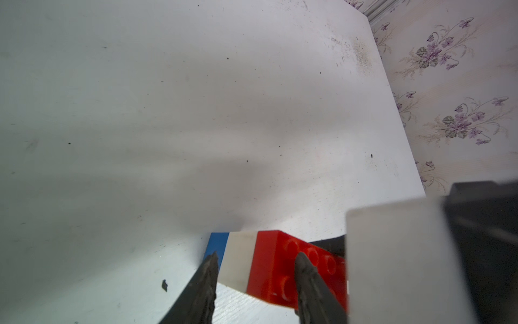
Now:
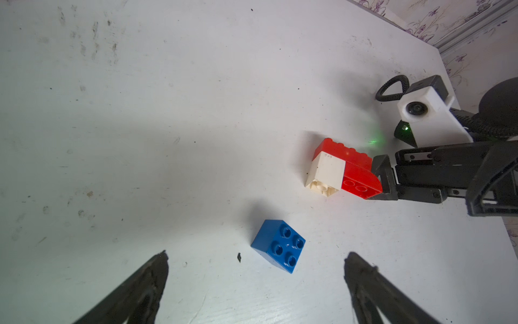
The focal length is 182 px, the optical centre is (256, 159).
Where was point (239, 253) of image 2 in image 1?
[164, 281]
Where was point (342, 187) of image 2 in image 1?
moved
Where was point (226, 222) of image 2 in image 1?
[139, 246]
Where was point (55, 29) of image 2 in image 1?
out of view
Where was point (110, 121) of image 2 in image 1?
out of view
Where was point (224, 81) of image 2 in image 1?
[113, 49]
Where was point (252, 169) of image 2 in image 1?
[172, 168]
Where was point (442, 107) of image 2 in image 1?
moved
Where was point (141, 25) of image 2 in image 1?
out of view
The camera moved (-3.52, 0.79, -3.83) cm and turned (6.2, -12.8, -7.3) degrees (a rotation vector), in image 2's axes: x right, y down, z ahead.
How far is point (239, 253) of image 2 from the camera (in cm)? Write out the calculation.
Match in image 1: (164, 281)
Lens distortion: small, but non-square pixels can throw off triangulation
Depth ≈ 18.8 cm
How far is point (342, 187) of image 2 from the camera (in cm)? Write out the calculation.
Match in image 1: it moved, so can't triangulate
Depth ≈ 24.7 cm
